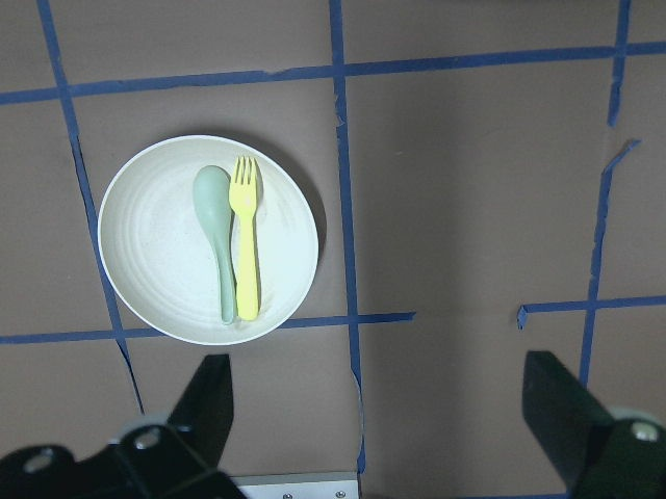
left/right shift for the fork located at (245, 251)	4.2 inches left
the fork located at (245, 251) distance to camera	17.8 inches
